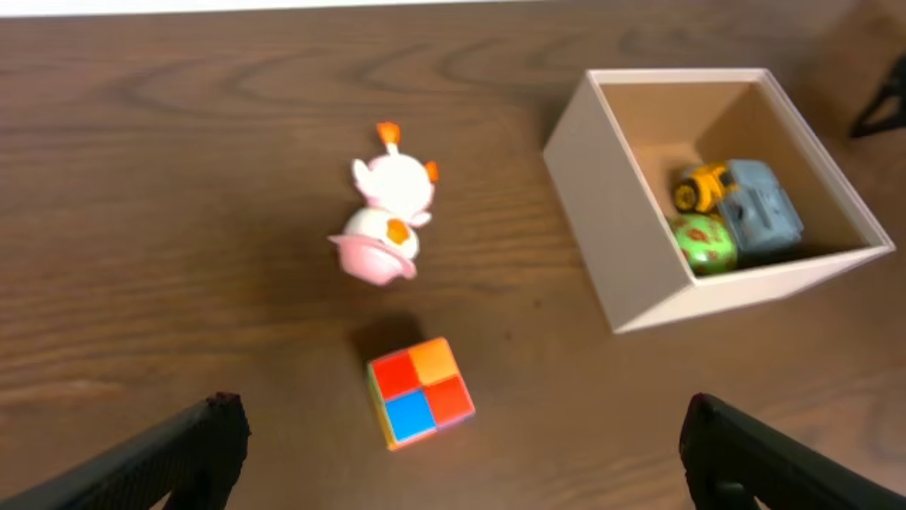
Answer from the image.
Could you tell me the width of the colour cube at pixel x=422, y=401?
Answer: 5.3cm
